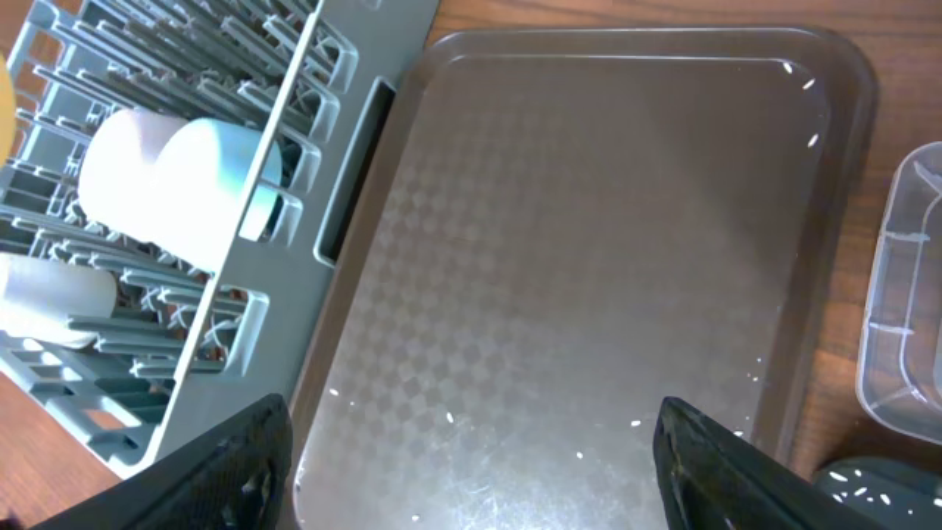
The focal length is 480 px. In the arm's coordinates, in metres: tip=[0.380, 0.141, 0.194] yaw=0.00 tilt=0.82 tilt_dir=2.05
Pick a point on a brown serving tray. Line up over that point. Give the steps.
Brown serving tray: at (583, 267)
Spot straight below the gripper: (624, 412)
Gap right in the picture ≈ -0.018 m
Gap up in the picture ≈ 0.086 m
Picture right, in the arm's axes = (cos(yaw), sin(yaw)) = (cos(0.00), sin(0.00)) = (1.000, 0.000)
Picture up, in the arm's axes = (-sin(yaw), cos(yaw)) = (0.000, 1.000)
Move = gap right × picture right + gap up × picture up = -0.018 × (1.000, 0.000) + 0.086 × (0.000, 1.000) = (-0.018, 0.086) m
Goal = tip + move = (0.380, 0.141) + (-0.018, 0.086) = (0.362, 0.227) m
Length of the move = √((-0.018)² + 0.086²) = 0.088 m
Already lined up (within 0.02 m)? 0.088 ≥ 0.02, so no
